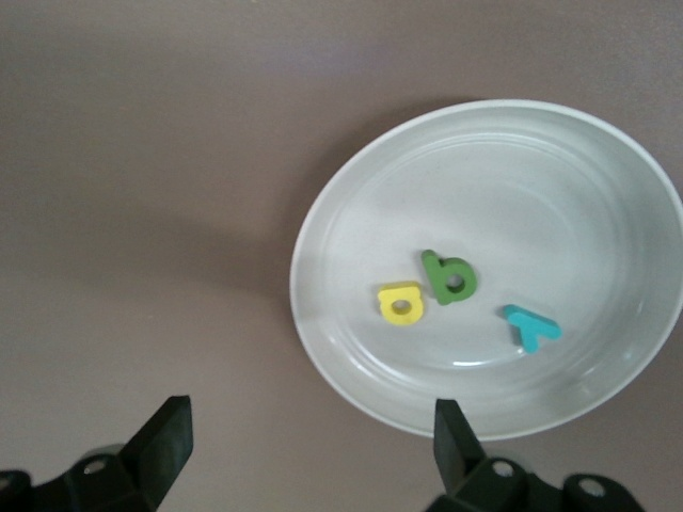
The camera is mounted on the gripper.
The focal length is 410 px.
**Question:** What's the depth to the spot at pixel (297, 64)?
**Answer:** 19.9 centimetres

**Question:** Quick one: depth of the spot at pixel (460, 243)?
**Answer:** 22.2 centimetres

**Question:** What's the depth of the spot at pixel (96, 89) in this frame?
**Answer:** 21.2 centimetres

